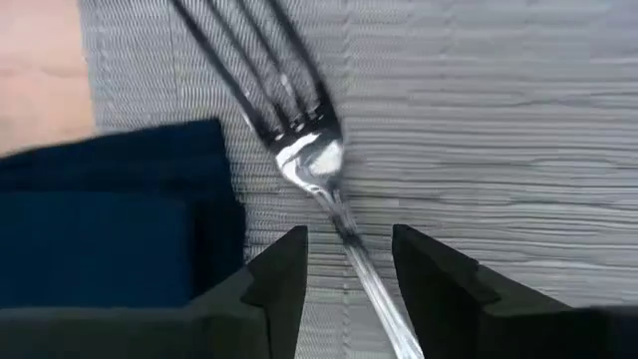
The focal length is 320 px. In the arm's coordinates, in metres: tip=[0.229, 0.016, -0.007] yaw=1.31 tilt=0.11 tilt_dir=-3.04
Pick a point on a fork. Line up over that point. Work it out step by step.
Fork: at (313, 161)
Going straight down, the gripper lands at: (350, 232)
Offset right in the image ≈ -0.013 m
Offset up in the image ≈ 0.026 m
Image right, in the arm's axes = (cos(yaw), sin(yaw)) = (cos(1.31), sin(1.31)) = (0.258, 0.966)
Image up, in the arm's axes = (-sin(yaw), cos(yaw)) = (-0.966, 0.258)
Move = offset right * image right + offset up * image up = -0.013 * (0.258, 0.966) + 0.026 * (-0.966, 0.258) = (-0.028, -0.006) m
Target = tip + move = (0.229, 0.016) + (-0.028, -0.006) = (0.201, 0.010) m
Length of the move = sqrt((-0.028)^2 + (-0.006)^2) = 0.029 m
Lined up to begin with (within 0.02 m)? 0.029 >= 0.02, so no
